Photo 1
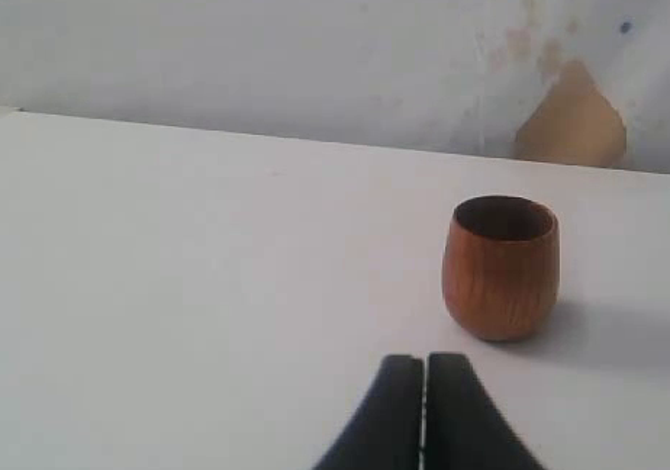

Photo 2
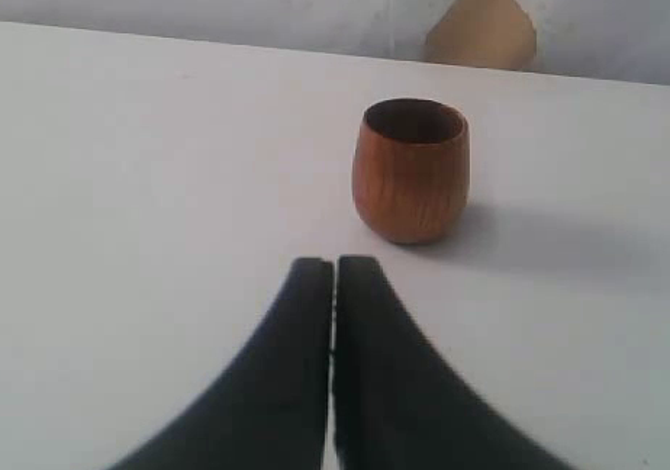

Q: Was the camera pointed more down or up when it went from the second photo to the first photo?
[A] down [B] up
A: [B] up
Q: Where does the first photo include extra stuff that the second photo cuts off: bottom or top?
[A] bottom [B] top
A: [B] top
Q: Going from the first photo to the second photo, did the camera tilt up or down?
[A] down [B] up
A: [A] down
